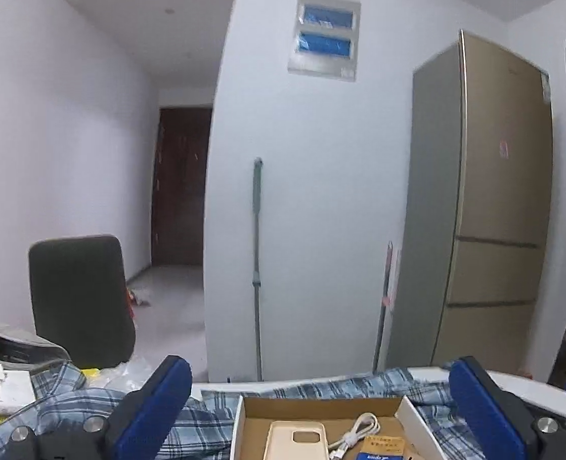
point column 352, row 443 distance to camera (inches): 12.6
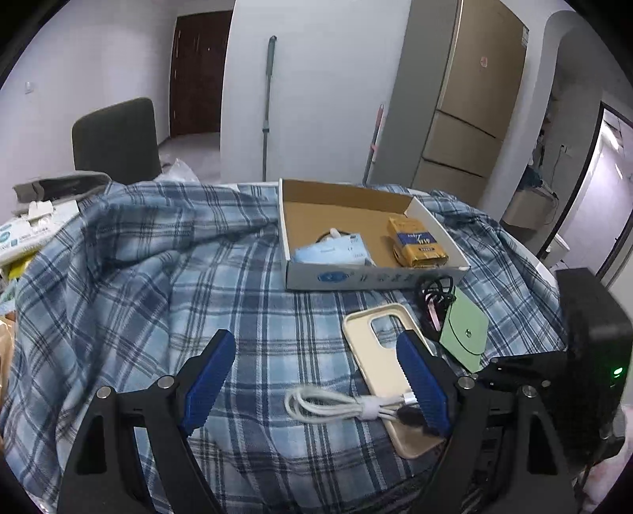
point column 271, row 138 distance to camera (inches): 47.8
